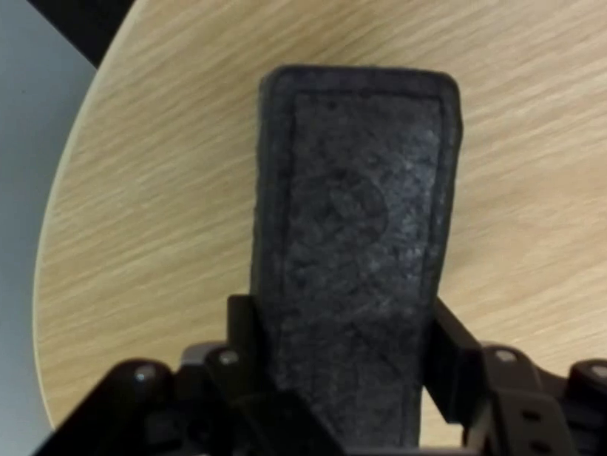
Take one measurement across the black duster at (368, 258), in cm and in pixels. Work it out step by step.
Real size ≈ 5.0 cm
Edge pixels: (253, 252), (441, 262)
Size in the image = √((441 − 253)² + (262 − 252)²) = 188 px
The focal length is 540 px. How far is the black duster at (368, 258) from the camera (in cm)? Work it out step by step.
Distance from the camera = focal length × real size ÷ size in the image = 540 × 5.0 ÷ 188 = 14.4 cm
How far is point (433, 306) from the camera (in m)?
0.15
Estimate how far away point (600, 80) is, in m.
0.17
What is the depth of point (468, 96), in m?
0.18
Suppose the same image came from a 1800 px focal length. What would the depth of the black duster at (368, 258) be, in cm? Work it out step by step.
Distance from the camera = focal length × real size ÷ size in the image = 1800 × 5.0 ÷ 188 = 47.9 cm
